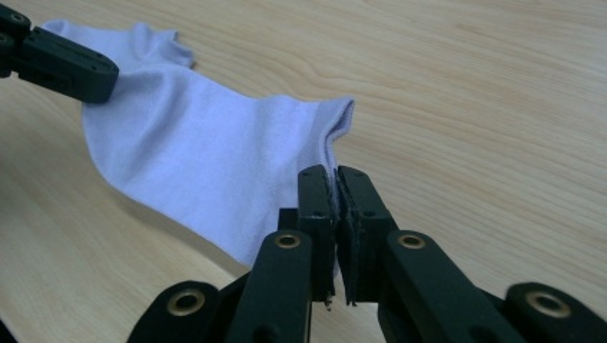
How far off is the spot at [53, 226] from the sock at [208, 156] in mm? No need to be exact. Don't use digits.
one hundred seventeen millimetres
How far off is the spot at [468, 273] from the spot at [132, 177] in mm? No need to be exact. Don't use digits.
one hundred ninety-two millimetres
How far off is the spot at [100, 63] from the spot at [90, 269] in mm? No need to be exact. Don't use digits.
one hundred nineteen millimetres
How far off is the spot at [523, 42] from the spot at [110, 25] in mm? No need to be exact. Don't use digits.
three hundred ninety millimetres
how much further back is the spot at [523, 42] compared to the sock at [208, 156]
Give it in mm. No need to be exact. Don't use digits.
fifty-five millimetres
